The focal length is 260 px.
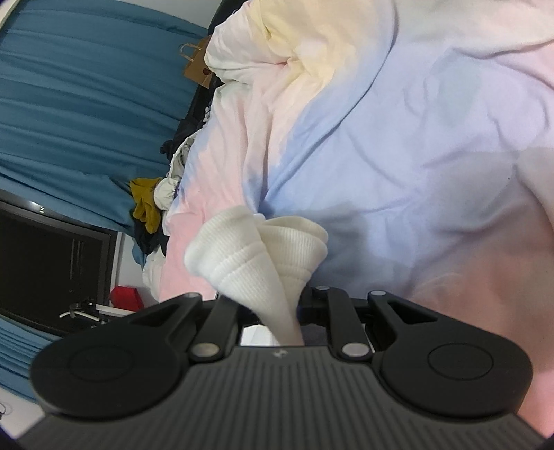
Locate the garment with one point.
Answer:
[256,249]

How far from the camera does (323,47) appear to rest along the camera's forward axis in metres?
0.246

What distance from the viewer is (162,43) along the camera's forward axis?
1.284 metres

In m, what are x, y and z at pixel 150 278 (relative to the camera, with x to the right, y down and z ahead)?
(-0.686, 0.323, 1.199)

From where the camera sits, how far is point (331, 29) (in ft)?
0.730

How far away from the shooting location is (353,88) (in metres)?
0.208

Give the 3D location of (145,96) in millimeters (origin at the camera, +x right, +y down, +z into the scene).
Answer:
(-840, -743, 1303)

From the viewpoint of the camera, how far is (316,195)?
214 millimetres

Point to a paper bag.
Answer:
(199, 66)

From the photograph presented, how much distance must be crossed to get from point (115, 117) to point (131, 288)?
108.9 centimetres

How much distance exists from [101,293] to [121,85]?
140.0 centimetres

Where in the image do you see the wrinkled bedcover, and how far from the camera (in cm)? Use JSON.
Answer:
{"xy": [398, 138], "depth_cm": 15.8}

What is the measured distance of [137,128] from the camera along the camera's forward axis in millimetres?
1328

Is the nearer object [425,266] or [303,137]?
[425,266]

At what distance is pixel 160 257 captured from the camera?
1132 millimetres

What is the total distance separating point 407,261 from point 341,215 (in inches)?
2.58

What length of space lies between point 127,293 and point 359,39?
5.719 feet

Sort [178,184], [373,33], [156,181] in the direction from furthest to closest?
[156,181] → [178,184] → [373,33]

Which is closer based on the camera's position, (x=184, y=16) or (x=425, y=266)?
(x=425, y=266)

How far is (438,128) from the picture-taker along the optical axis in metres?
0.131
